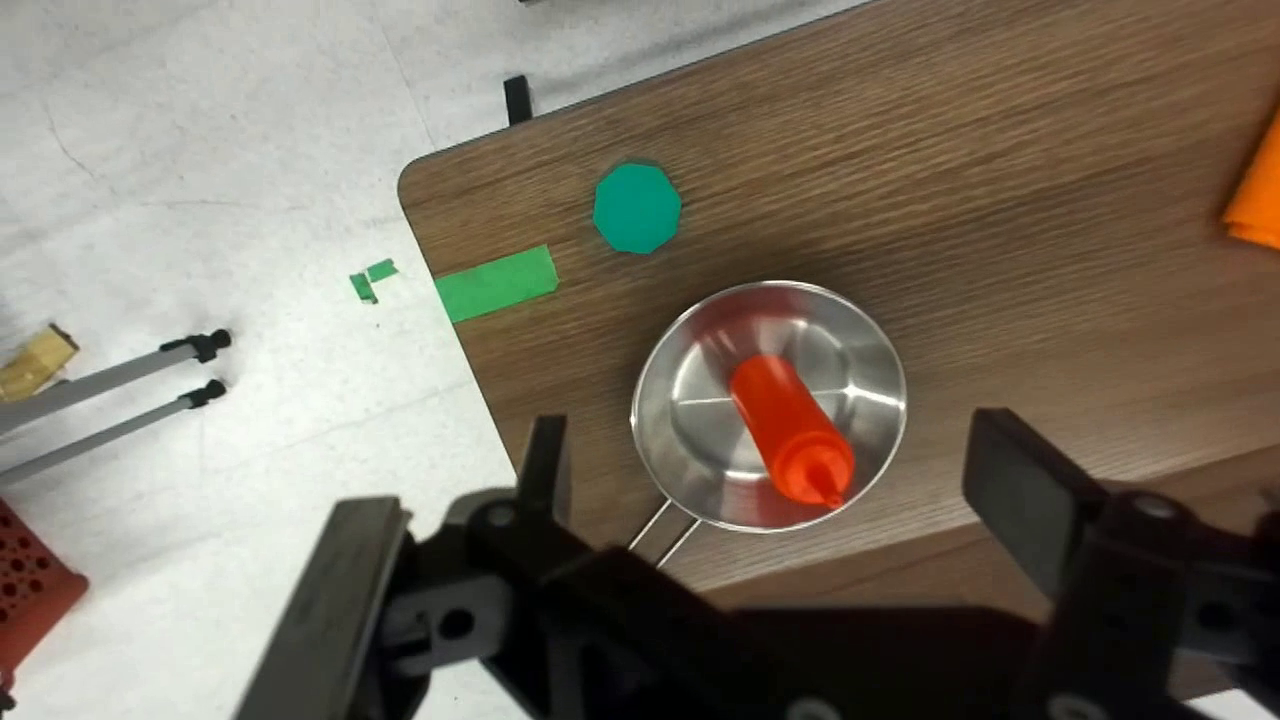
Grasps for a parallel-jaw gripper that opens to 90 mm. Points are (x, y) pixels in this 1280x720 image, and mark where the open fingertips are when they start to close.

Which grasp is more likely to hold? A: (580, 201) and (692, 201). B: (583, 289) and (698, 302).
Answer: A

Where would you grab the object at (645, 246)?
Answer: [[575, 201], [697, 202]]

